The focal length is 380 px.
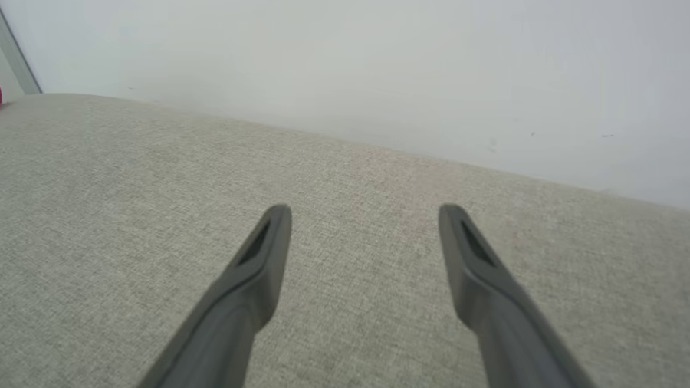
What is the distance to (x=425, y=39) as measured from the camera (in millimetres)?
409

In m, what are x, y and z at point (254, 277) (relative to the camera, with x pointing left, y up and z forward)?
(0.020, -0.018, 0.084)

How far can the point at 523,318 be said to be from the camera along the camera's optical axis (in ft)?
0.231

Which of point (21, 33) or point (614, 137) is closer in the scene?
point (614, 137)

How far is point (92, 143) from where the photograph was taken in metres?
0.350

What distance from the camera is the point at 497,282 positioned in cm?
7.8

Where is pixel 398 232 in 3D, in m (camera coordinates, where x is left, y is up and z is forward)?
(-0.031, -0.023, 0.220)

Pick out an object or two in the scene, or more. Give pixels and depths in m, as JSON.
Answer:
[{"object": "pale wall", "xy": [410, 37], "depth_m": 0.416}]

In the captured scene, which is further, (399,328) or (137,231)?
(137,231)

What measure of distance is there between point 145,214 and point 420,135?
333mm

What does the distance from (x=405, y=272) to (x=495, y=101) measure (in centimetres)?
29.3

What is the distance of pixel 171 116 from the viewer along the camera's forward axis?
416 millimetres

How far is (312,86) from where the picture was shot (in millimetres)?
509

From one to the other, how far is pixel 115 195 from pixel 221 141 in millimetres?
104

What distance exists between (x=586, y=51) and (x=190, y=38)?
522 mm

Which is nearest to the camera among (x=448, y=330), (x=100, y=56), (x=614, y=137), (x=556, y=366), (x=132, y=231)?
(x=556, y=366)

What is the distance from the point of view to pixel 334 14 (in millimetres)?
443

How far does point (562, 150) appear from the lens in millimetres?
403
